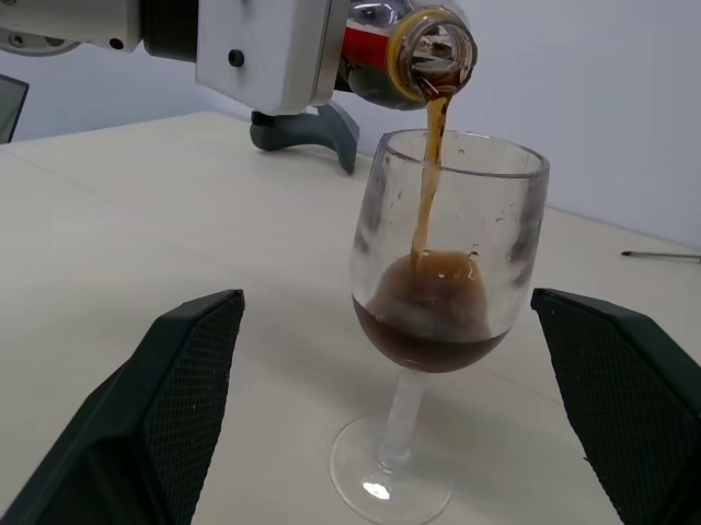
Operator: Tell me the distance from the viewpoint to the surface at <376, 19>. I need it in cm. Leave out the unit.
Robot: 13.9
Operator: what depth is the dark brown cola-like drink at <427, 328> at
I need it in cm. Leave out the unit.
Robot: 16.6
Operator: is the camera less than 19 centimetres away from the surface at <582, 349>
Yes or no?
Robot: Yes
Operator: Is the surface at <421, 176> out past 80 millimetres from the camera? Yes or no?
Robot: Yes
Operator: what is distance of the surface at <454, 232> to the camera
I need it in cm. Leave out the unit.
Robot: 15.4
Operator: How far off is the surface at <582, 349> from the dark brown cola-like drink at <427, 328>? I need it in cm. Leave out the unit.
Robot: 8.5
